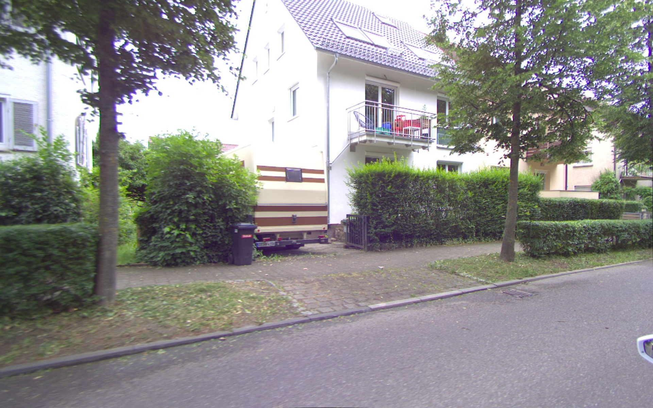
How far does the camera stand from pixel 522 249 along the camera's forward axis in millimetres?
8903

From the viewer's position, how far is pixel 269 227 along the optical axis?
892 centimetres

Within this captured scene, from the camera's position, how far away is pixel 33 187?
607cm

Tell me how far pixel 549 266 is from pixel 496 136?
10.7ft

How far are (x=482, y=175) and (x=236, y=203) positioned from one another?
30.6 ft

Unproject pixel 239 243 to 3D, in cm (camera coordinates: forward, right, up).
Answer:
(766, -204, -82)

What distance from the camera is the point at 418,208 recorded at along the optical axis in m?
11.1

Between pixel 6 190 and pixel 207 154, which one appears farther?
pixel 207 154

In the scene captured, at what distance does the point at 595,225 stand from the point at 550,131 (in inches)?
158

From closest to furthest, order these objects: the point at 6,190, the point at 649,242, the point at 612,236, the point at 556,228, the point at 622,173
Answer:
the point at 6,190
the point at 556,228
the point at 612,236
the point at 649,242
the point at 622,173

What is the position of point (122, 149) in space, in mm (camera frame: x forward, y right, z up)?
(14999, -9233, 2449)

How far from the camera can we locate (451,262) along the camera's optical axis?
7.81 metres

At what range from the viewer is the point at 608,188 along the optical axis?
25.3m

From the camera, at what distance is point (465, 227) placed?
40.1 feet

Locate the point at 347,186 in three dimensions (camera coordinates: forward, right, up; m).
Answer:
(12.98, 0.70, 0.75)

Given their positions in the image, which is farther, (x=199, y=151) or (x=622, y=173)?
(x=622, y=173)

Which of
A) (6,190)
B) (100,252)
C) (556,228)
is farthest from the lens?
(556,228)

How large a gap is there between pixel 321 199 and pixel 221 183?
9.71 feet

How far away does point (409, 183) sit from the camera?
10.8m

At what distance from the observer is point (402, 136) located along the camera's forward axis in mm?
12942

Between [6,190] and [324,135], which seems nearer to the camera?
[6,190]

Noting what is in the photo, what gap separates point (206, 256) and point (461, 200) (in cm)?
900

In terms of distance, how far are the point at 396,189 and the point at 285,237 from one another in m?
3.69
